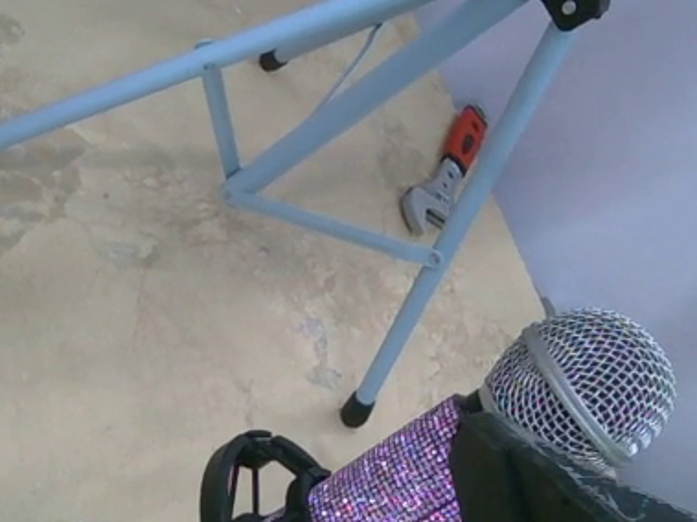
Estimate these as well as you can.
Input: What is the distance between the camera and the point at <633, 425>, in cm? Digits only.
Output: 23.1
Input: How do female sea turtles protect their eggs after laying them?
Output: They bury them in the sand on a beach.
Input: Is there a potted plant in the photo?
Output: No, there is no potted plant in view.
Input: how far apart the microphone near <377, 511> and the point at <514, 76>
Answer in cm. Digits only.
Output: 69.0
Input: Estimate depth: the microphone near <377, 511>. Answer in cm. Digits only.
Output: 25.1
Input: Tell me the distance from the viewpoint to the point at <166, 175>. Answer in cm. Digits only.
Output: 52.8
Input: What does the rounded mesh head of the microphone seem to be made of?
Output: Metal wire mesh
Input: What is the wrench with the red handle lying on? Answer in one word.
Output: Floor
